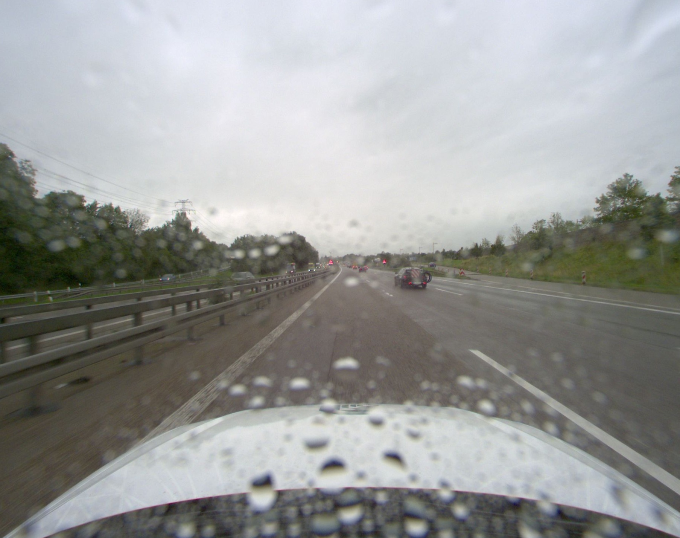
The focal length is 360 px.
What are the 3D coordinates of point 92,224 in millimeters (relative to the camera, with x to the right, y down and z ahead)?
(-40297, -7148, 59734)

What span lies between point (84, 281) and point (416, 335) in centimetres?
5936

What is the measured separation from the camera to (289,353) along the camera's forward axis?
6.55 metres

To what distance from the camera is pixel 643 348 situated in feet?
21.0

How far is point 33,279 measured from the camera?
44.8 m

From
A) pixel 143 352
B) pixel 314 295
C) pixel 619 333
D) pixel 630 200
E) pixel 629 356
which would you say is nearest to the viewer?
pixel 629 356

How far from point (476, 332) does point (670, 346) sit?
332 cm

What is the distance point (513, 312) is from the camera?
11.4m

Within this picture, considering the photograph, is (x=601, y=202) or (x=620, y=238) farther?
(x=601, y=202)

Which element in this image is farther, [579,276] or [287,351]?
[579,276]

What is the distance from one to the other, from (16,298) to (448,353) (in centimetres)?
4342

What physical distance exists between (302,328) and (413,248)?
603 inches

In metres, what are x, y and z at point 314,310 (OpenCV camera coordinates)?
(-0.93, 1.48, 13.19)

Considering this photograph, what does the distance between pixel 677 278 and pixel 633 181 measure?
32875 millimetres

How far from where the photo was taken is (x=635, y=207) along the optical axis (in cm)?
4504

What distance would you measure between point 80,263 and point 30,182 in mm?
11905

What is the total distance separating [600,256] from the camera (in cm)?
3643

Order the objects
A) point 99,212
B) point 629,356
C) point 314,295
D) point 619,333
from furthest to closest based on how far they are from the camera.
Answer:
1. point 99,212
2. point 314,295
3. point 619,333
4. point 629,356

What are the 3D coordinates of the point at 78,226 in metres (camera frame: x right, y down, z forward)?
(-41.85, -6.69, 58.71)

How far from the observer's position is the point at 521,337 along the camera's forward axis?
7.65 metres

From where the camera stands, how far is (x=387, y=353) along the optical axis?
6.36 m

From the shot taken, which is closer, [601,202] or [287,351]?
[287,351]

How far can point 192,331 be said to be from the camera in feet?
26.5
